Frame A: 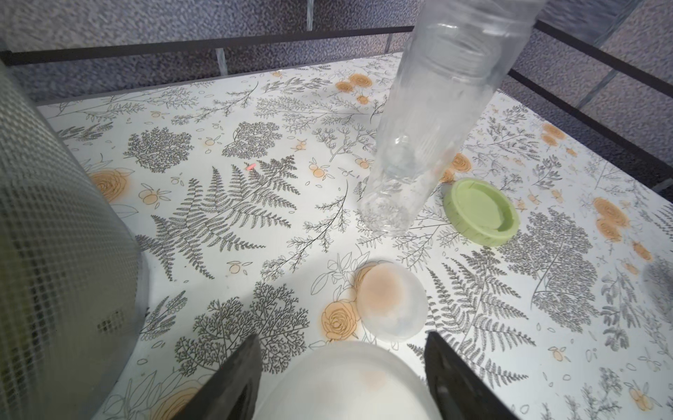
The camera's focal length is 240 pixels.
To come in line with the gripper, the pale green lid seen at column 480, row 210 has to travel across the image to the left.
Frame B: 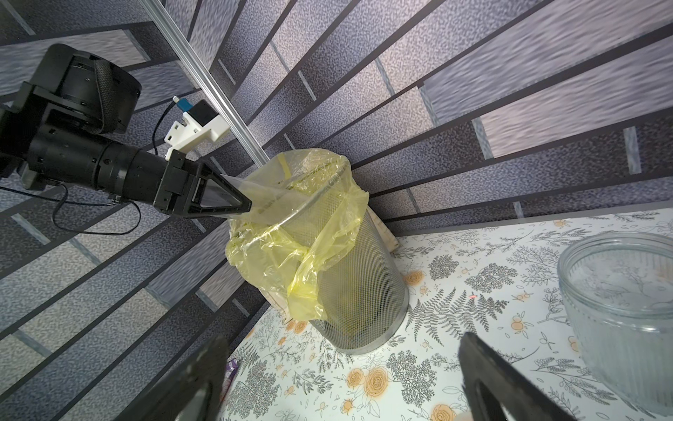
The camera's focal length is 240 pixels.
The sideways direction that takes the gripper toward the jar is right.
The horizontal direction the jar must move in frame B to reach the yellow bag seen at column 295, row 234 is left.
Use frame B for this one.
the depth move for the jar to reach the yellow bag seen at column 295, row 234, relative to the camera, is farther
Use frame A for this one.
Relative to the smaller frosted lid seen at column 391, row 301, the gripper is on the left.
